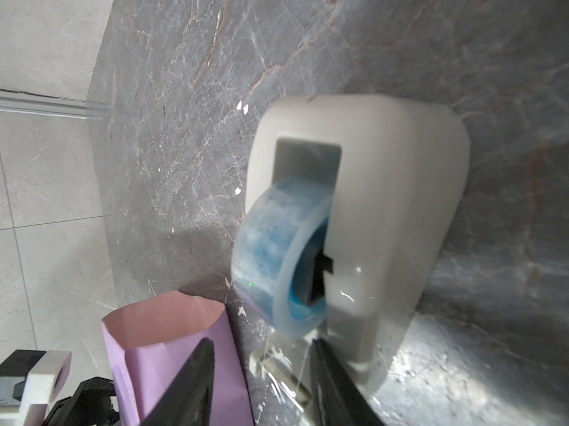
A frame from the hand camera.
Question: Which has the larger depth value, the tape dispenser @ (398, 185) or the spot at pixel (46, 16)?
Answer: spot at pixel (46, 16)

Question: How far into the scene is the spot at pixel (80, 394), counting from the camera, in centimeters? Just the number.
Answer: 24.7

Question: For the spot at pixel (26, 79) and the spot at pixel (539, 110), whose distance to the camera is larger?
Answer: spot at pixel (26, 79)

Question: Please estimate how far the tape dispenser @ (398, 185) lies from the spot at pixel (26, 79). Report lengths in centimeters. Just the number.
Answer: 78.2

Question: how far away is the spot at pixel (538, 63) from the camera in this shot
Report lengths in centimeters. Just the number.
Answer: 7.1

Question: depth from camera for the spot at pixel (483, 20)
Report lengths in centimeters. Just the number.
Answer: 7.7

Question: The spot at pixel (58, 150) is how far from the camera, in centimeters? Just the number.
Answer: 59.1

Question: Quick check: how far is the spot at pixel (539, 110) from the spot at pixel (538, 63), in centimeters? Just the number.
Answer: 1.2

